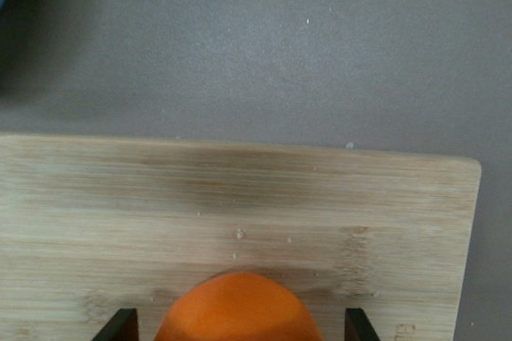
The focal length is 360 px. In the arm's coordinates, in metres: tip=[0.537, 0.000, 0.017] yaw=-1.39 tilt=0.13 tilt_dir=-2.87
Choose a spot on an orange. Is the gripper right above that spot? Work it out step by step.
Orange: at (234, 339)
Where the gripper would land: (242, 316)
Offset right in the image ≈ 0.000 m
Offset up in the image ≈ 0.014 m, ignoring height (the point only appears below the landing spot because of the viewpoint)
Image right, in the arm's axes = (cos(yaw), sin(yaw)) = (cos(-1.39), sin(-1.39)) = (0.180, -0.984)
Image up, in the arm's axes = (-sin(yaw), cos(yaw)) = (0.984, 0.180)
Move = offset right × image right + offset up × image up = 0.000 × (0.180, -0.984) + 0.014 × (0.984, 0.180) = (0.014, 0.003) m
Target = tip + move = (0.537, 0.000) + (0.014, 0.003) = (0.551, 0.003) m
Distance to move = √(0.014² + 0.003²) = 0.014 m
Lined up (within 0.02 m)? 0.014 < 0.02, so yes
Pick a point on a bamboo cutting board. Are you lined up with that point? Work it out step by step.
Bamboo cutting board: at (243, 196)
Where the gripper would land: (242, 316)
Offset right in the image ≈ 0.003 m
Offset up in the image ≈ 0.054 m
Image right, in the arm's axes = (cos(yaw), sin(yaw)) = (cos(-1.39), sin(-1.39)) = (0.180, -0.984)
Image up, in the arm's axes = (-sin(yaw), cos(yaw)) = (0.984, 0.180)
Move = offset right × image right + offset up × image up = 0.003 × (0.180, -0.984) + 0.054 × (0.984, 0.180) = (0.054, 0.007) m
Target = tip + move = (0.537, 0.000) + (0.054, 0.007) = (0.591, 0.007) m
Distance to move = √(0.054² + 0.007²) = 0.054 m
Lined up (within 0.02 m)? 0.054 ≥ 0.02, so no
